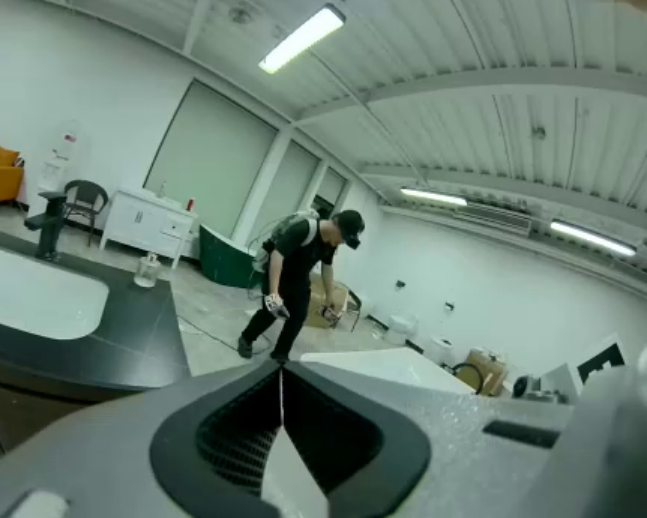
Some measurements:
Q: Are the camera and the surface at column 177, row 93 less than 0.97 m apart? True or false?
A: False.
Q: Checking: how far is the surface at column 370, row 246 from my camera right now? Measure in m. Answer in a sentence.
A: The camera depth at the surface at column 370, row 246 is 5.74 m.
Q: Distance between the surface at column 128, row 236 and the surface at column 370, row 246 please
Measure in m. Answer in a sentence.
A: The Euclidean distance from the surface at column 128, row 236 to the surface at column 370, row 246 measures 5.04 m.
